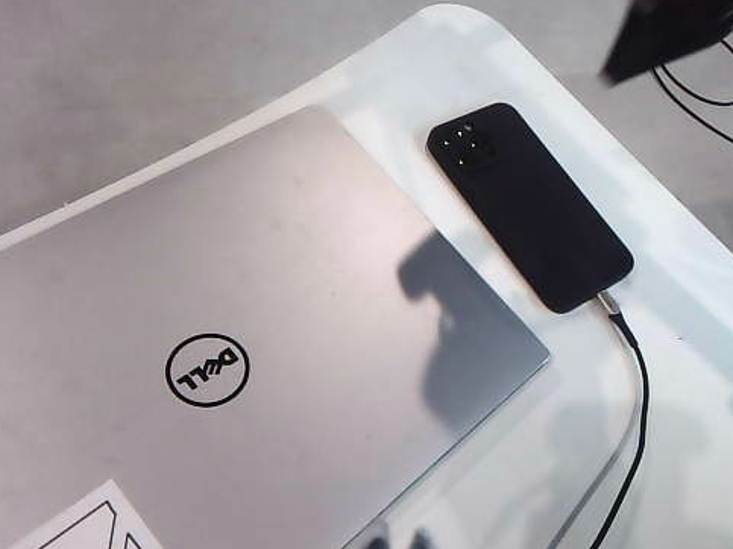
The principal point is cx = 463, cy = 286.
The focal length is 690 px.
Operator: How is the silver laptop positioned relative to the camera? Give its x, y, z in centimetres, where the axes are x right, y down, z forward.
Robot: -11.4, 2.9, 36.8
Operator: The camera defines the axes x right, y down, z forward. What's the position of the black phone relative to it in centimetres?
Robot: 6.9, -2.7, 47.2
